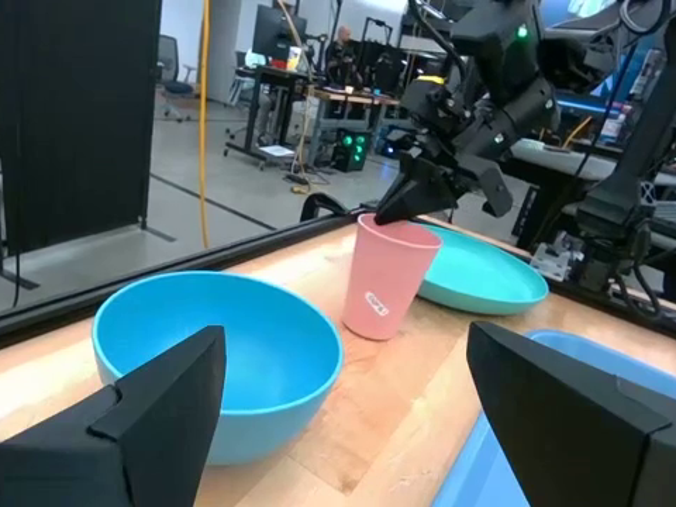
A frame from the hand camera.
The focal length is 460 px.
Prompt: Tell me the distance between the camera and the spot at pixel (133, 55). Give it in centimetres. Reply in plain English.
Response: The spot at pixel (133, 55) has a depth from the camera of 205.9 cm.

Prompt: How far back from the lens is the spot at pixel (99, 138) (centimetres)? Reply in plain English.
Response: The estimated depth of the spot at pixel (99, 138) from the camera is 204.8 cm.

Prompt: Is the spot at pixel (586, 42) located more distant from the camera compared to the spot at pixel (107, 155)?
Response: no

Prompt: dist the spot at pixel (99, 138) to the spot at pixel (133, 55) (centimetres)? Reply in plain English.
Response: Measured in 3D, the distance from the spot at pixel (99, 138) to the spot at pixel (133, 55) is 42.0 cm.

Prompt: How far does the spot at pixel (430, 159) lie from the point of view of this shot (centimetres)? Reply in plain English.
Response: The spot at pixel (430, 159) lies at roughly 46.0 cm from the camera.

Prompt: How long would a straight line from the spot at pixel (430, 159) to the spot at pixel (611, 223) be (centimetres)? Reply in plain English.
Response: The spot at pixel (611, 223) lies at a distance from the spot at pixel (430, 159) of about 34.4 cm.

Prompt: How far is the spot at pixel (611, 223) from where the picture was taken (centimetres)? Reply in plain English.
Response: From the viewpoint of this photo, the spot at pixel (611, 223) is 65.0 cm away.

